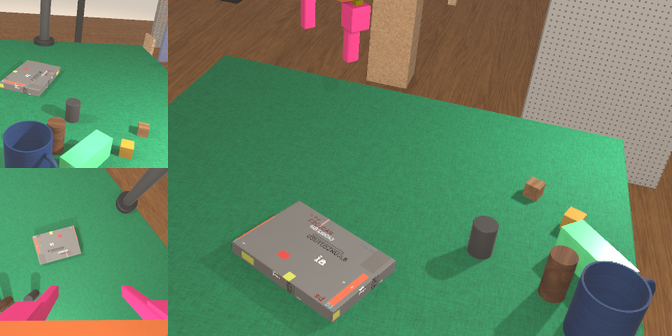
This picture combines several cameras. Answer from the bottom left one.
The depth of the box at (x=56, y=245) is 0.354 metres.
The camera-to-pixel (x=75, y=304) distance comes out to 0.382 metres.
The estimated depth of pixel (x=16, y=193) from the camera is 0.365 metres.
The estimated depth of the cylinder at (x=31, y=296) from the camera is 0.327 metres.
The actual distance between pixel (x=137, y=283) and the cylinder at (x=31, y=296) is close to 0.455 metres.
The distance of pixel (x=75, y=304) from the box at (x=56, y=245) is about 0.279 metres.
